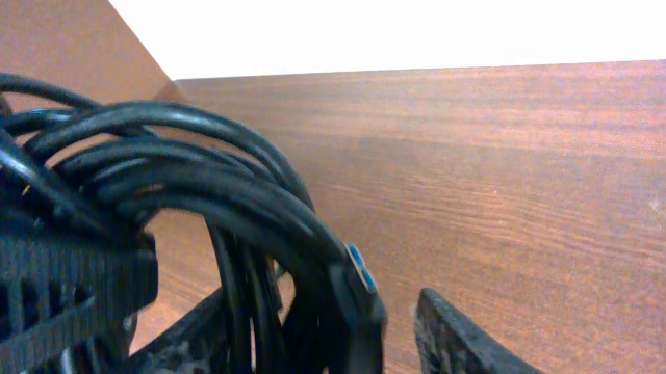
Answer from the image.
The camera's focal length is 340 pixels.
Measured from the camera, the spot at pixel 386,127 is 0.43 meters away.
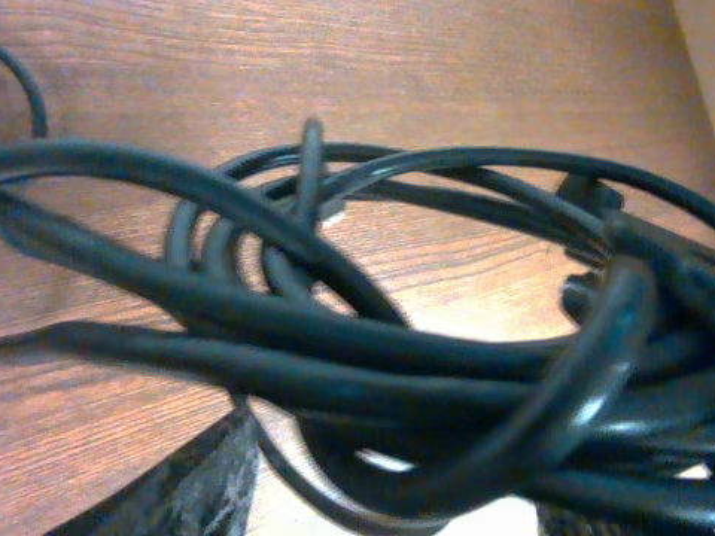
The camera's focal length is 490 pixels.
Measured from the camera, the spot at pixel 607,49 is 0.55 meters away.
